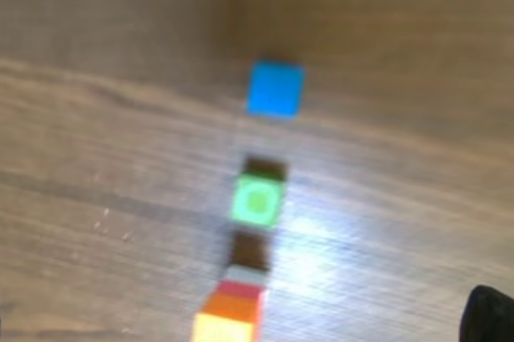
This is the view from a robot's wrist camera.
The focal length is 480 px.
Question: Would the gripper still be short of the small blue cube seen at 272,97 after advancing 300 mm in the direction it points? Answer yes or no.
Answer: no

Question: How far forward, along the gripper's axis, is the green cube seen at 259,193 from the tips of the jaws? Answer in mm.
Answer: About 150 mm, forward only.

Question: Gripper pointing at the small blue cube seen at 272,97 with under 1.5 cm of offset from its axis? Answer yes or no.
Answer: no

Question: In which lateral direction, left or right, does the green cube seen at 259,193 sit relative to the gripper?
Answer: I'd say right.

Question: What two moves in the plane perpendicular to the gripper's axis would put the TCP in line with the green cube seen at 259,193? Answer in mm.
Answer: It's 15 mm right and 67 mm down.

